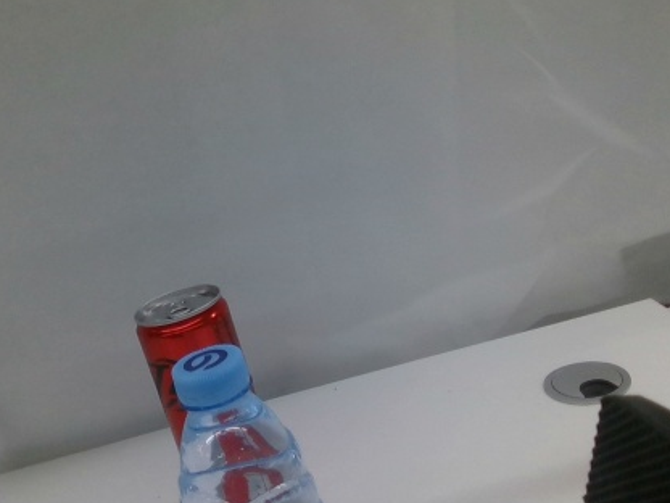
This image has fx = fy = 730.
1. Which is at a greater distance from the camera, the point at (604, 118) or the slim red can at pixel (165, 342)?
The point at (604, 118).
2. dist the slim red can at pixel (165, 342) to the point at (387, 181)?
26.8 cm.
3. Need depth of the point at (366, 23) from the camera.
57.2 cm.
